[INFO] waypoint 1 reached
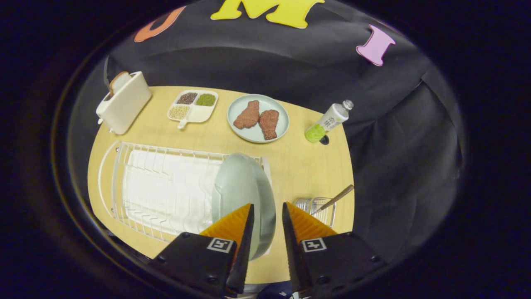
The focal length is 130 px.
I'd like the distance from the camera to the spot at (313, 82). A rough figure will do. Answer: 49 cm
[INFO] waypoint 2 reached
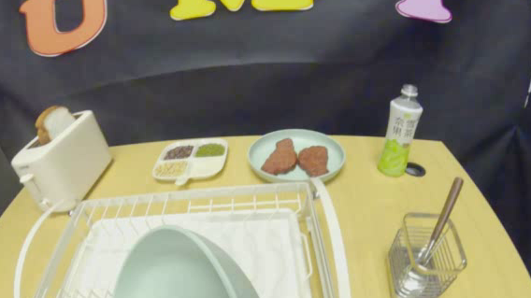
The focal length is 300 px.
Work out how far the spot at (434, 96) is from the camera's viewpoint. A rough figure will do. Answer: 77 cm
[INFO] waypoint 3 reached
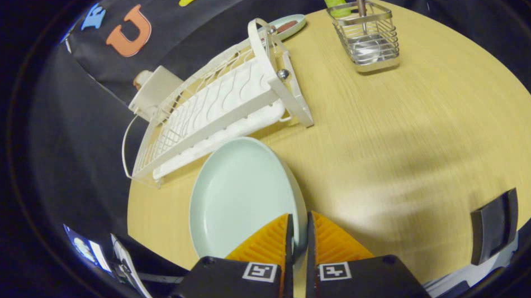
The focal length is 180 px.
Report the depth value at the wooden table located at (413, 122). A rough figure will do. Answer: 14 cm
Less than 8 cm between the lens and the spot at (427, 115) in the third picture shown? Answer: no
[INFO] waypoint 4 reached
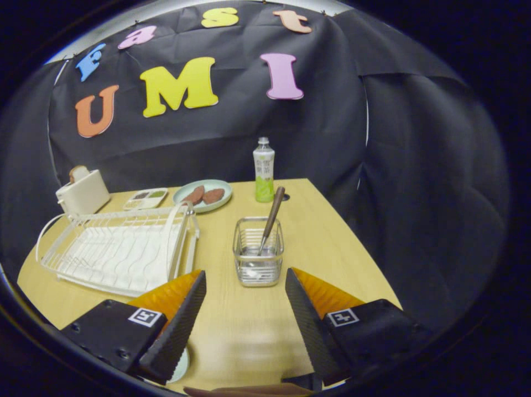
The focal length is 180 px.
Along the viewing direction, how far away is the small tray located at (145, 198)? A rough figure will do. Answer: 55 cm
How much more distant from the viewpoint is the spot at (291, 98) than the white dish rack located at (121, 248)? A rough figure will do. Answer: 33 cm
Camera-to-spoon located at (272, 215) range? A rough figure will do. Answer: 29 cm
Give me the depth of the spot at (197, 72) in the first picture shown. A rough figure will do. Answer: 40 cm
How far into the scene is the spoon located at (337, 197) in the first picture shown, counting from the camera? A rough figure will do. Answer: 25 cm
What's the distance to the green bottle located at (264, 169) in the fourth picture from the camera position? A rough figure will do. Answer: 48 cm
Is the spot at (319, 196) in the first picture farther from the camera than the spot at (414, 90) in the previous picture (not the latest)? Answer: yes
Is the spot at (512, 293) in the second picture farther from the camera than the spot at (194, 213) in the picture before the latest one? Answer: yes
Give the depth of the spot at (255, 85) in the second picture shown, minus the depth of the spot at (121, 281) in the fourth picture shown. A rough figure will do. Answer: 56 cm
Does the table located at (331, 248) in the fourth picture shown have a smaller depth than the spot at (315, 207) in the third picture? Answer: no
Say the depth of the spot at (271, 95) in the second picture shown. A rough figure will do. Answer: 80 cm
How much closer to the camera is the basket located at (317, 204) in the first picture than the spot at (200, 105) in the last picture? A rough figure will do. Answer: 29 cm
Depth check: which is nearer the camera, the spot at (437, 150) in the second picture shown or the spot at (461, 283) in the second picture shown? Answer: the spot at (461, 283) in the second picture shown
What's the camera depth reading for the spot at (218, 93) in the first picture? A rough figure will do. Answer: 45 cm
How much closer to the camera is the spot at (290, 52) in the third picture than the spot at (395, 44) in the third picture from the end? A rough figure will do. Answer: 36 cm
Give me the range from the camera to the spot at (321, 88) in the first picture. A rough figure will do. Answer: 52 cm
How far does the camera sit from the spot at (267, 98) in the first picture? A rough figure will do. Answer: 46 cm
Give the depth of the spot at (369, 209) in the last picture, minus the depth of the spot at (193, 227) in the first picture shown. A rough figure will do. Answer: 55 cm
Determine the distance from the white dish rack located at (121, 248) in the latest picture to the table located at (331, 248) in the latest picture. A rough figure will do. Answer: 49 cm
